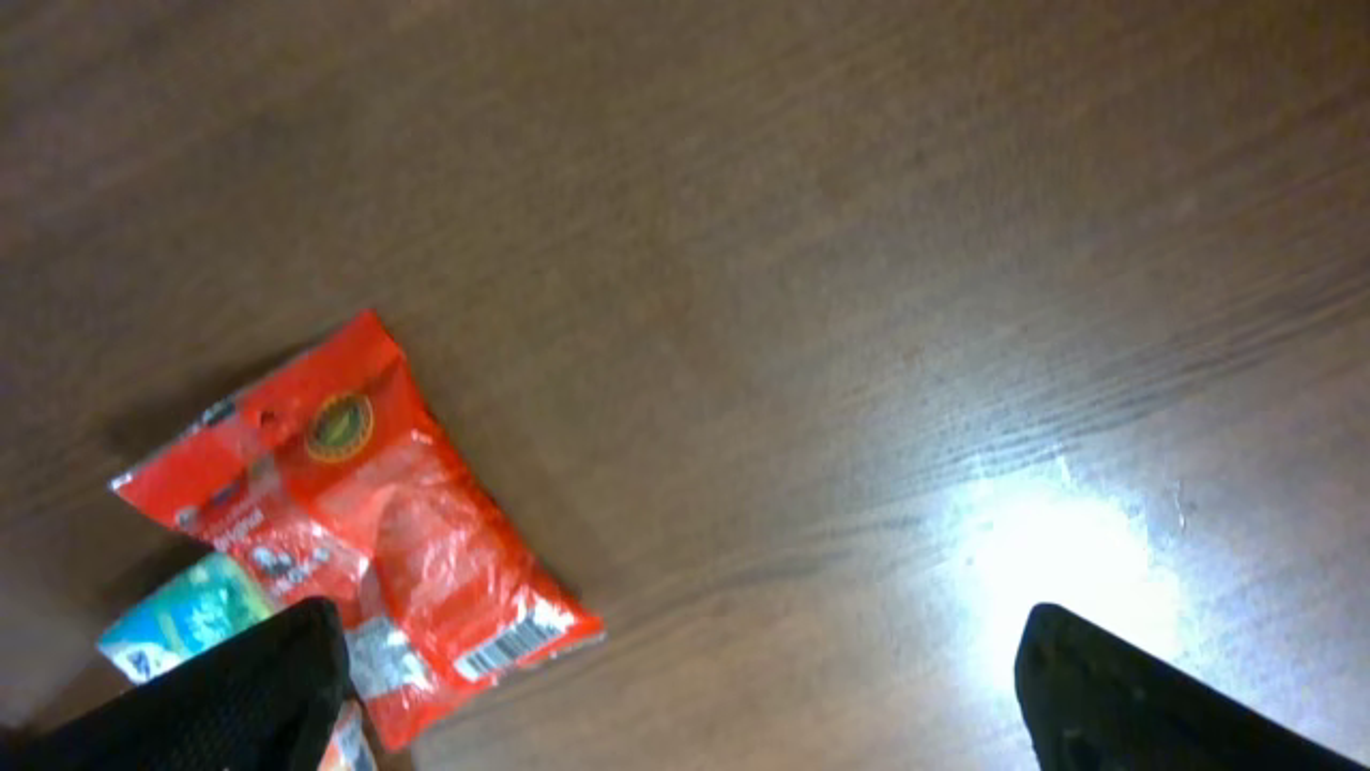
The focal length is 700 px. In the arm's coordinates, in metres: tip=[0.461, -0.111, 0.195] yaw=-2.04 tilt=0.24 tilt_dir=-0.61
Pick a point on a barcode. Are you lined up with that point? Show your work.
Barcode: pixel (516, 643)
Spot straight below the gripper: (665, 376)
Gap right in the image ~ -0.062 m
Gap up in the image ~ -0.106 m
Image right, in the arm's axes = (cos(yaw), sin(yaw)) = (cos(-2.04), sin(-2.04)) = (-0.452, -0.892)
Image up, in the arm's axes = (-sin(yaw), cos(yaw)) = (0.892, -0.452)
Move = gap right * image right + gap up * image up = -0.062 * (-0.452, -0.892) + (-0.106) * (0.892, -0.452) = (-0.067, 0.103) m
Target = tip + move = (0.461, -0.111) + (-0.067, 0.103) = (0.394, -0.008) m
Length of the move = sqrt((-0.067)**2 + 0.103**2) = 0.123 m
Lined up (within 0.02 m)? 0.123 >= 0.02, so no
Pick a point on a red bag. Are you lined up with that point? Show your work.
Red bag: pixel (315, 480)
Spot straight below the gripper: (665, 376)
Gap right in the image ~ -0.135 m
Gap up in the image ~ -0.035 m
Image right, in the arm's axes = (cos(yaw), sin(yaw)) = (cos(-2.04), sin(-2.04)) = (-0.452, -0.892)
Image up, in the arm's axes = (-sin(yaw), cos(yaw)) = (0.892, -0.452)
Move = gap right * image right + gap up * image up = -0.135 * (-0.452, -0.892) + (-0.035) * (0.892, -0.452) = (0.030, 0.136) m
Target = tip + move = (0.461, -0.111) + (0.030, 0.136) = (0.491, 0.025) m
Length of the move = sqrt(0.030**2 + 0.136**2) = 0.139 m
Lined up (within 0.02 m)? 0.139 >= 0.02, so no
